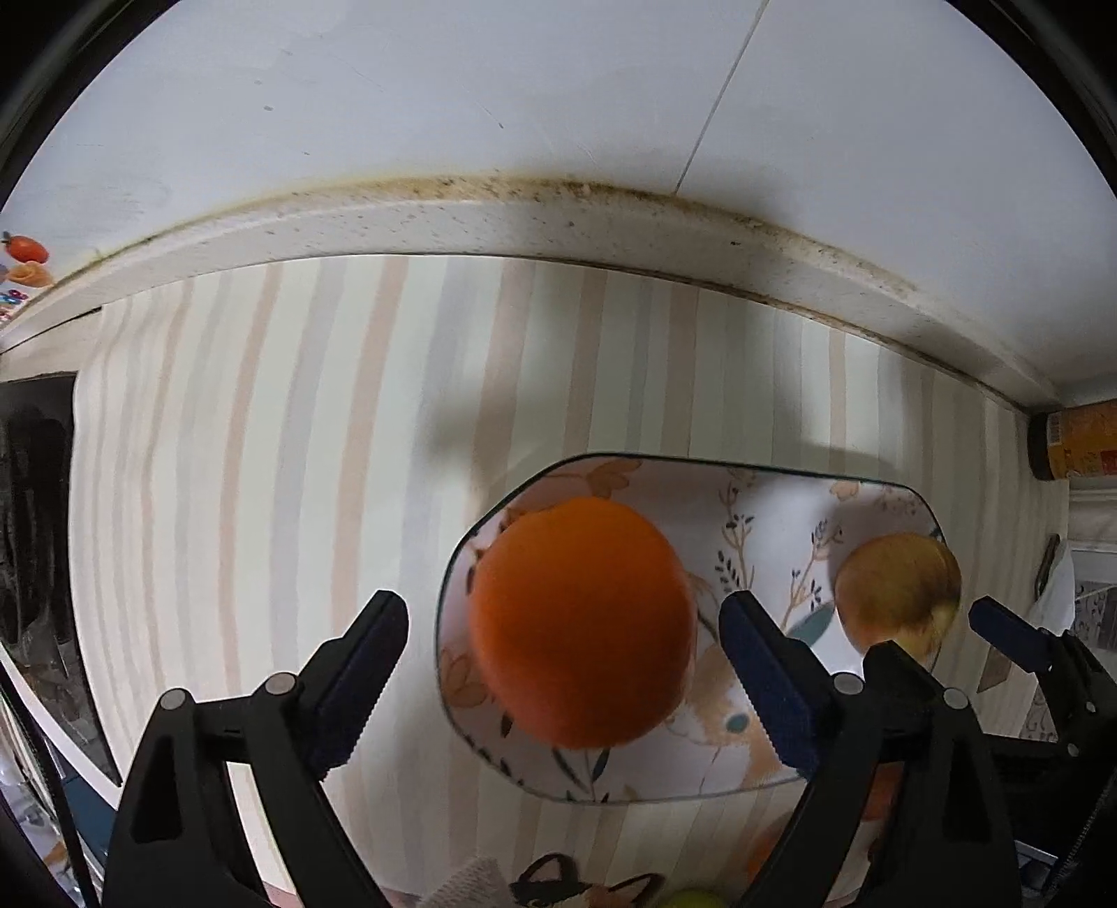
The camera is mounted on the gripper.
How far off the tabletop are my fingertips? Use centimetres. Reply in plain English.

The fingertips are 5.3 cm off the tabletop.

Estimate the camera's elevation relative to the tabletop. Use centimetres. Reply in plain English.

The lens's height over the tabletop is 18.5 cm.

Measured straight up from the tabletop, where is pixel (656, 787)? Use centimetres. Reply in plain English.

Relative to the tabletop, the height of pixel (656, 787) is 2.5 cm.

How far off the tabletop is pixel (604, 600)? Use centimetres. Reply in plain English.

Measured up from the tabletop, pixel (604, 600) is at 7.6 cm.

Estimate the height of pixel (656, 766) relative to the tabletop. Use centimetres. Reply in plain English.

Relative to the tabletop, the height of pixel (656, 766) is 1.7 cm.

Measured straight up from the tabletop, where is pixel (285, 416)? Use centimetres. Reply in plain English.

Measured up from the tabletop, pixel (285, 416) is at 0.0 cm.

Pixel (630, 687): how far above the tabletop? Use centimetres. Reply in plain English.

Measured up from the tabletop, pixel (630, 687) is at 7.5 cm.

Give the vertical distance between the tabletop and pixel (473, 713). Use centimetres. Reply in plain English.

Pixel (473, 713) is 2.4 cm above the tabletop.

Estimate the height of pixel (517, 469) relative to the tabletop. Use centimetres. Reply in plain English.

Pixel (517, 469) is 0.0 cm above the tabletop.

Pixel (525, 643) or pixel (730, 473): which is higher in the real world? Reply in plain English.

The one that's higher is pixel (525, 643).

